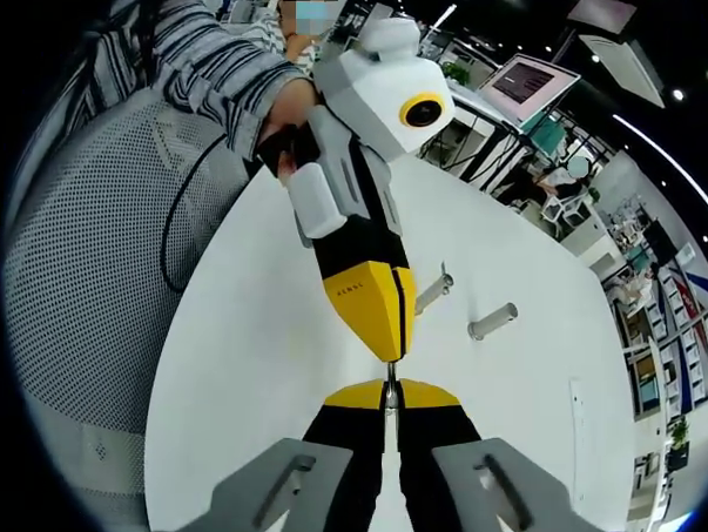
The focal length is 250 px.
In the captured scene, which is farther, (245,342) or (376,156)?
(245,342)

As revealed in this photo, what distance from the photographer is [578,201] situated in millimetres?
2178

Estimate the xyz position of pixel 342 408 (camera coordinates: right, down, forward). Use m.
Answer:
(-0.005, 0.052, 0.081)

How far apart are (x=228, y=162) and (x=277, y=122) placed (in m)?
0.162

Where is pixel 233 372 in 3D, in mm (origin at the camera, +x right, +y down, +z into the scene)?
(-98, 83, 168)

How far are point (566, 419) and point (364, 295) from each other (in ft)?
1.420

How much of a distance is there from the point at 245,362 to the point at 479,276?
0.320 meters

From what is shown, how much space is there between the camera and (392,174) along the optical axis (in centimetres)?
40.3

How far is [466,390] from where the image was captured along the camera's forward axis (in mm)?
222

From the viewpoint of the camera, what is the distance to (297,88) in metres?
0.119

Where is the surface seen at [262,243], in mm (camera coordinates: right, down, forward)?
(-94, -23, 243)

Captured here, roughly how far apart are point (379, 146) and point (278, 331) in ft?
0.538

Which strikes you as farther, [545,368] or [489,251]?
[489,251]

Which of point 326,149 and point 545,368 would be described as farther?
point 545,368

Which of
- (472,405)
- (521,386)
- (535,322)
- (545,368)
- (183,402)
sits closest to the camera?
(183,402)

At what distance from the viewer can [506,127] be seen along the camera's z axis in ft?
1.351

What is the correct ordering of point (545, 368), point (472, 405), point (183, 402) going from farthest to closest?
point (545, 368), point (472, 405), point (183, 402)

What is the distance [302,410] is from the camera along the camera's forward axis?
17.0 cm

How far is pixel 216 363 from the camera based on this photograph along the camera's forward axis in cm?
16.6

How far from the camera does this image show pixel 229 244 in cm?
22.8

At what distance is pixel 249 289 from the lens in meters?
0.212

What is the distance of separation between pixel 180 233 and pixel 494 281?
422mm

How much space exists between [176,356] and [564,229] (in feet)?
12.606
